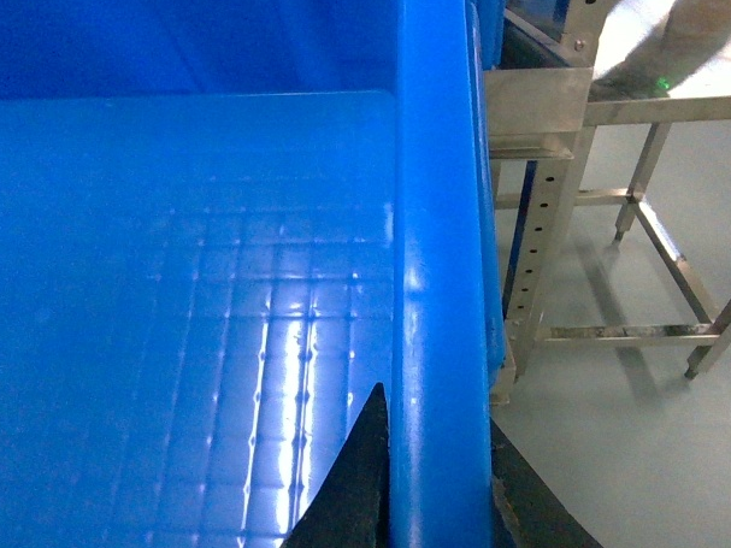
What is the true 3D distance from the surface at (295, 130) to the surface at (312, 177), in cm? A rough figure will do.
Approximately 4 cm.

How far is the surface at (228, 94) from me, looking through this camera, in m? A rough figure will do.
Approximately 0.31 m.

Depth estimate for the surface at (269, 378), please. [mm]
Approximately 236 mm.

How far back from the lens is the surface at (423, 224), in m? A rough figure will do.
Approximately 0.09 m.

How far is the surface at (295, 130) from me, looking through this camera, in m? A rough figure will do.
Approximately 0.29 m.

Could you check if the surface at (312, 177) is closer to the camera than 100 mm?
No.

